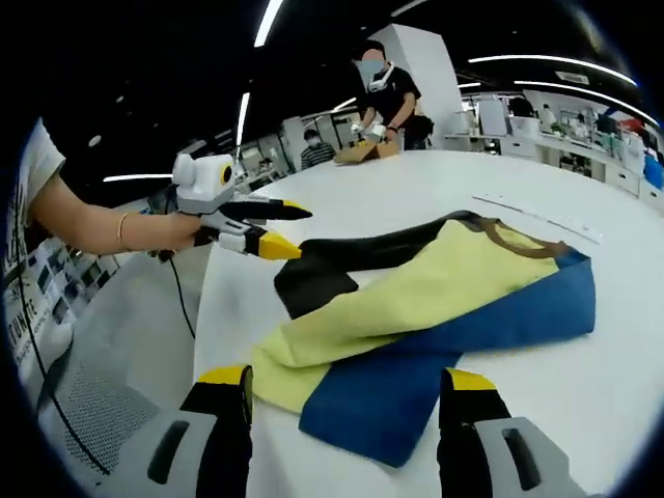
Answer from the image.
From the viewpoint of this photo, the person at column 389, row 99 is 1.168 meters away.
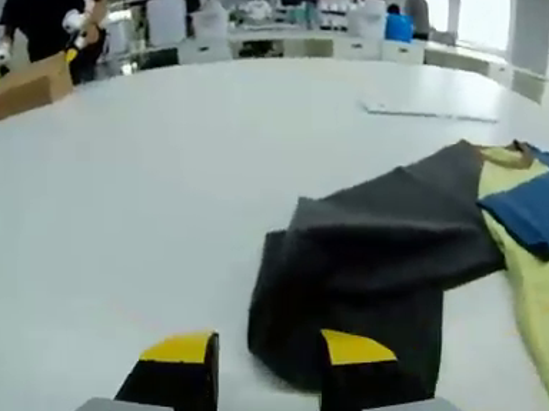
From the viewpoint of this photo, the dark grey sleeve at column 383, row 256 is 0.176 meters away.
